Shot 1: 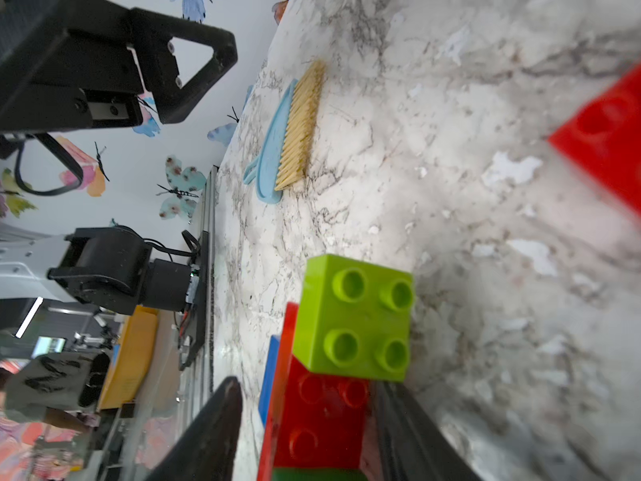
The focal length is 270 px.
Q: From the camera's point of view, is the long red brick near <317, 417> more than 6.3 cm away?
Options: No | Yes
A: Yes
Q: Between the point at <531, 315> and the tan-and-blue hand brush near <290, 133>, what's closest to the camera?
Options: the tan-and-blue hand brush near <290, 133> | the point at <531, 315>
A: the point at <531, 315>
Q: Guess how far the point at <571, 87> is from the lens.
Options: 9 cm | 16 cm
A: 9 cm
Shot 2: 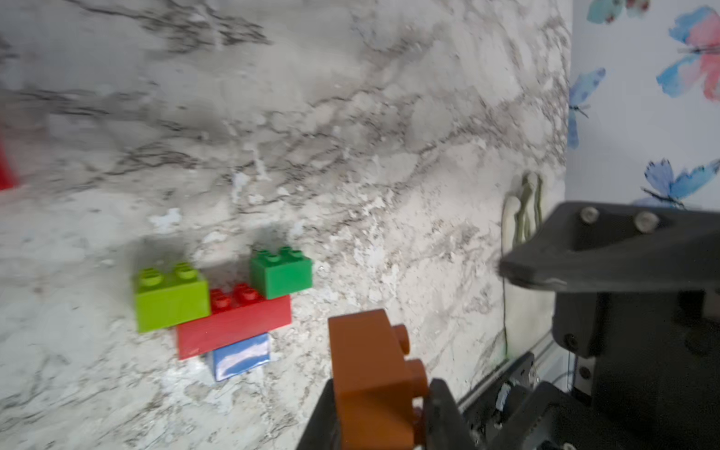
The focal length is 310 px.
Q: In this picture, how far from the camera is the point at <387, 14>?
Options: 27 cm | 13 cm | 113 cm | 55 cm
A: 27 cm
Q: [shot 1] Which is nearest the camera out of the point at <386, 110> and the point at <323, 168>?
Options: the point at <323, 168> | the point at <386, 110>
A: the point at <386, 110>
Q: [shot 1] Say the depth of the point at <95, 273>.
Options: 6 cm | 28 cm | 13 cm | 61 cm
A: 28 cm
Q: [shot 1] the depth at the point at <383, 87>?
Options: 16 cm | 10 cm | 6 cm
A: 16 cm
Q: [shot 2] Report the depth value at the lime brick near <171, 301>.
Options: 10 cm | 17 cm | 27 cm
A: 17 cm
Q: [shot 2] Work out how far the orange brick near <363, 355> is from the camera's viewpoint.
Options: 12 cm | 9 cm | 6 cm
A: 9 cm
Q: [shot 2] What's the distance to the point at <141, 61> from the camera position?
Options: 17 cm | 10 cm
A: 17 cm
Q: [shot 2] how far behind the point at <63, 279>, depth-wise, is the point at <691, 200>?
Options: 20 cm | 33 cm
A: 33 cm
